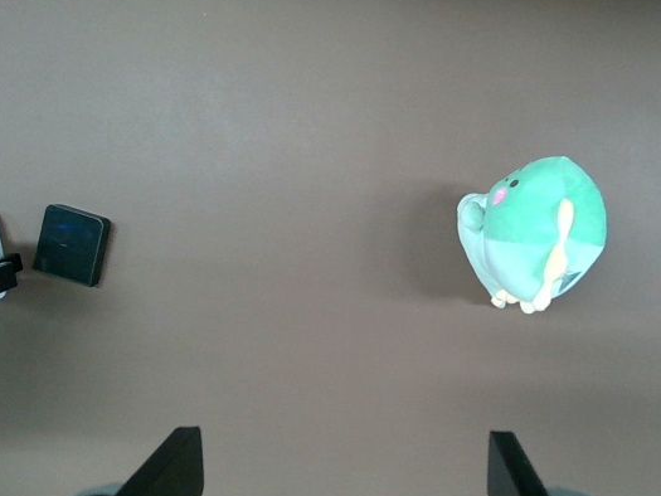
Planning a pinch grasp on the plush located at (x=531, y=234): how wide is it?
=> 11.0 centimeters
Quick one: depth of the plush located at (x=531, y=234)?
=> 39.7 centimeters
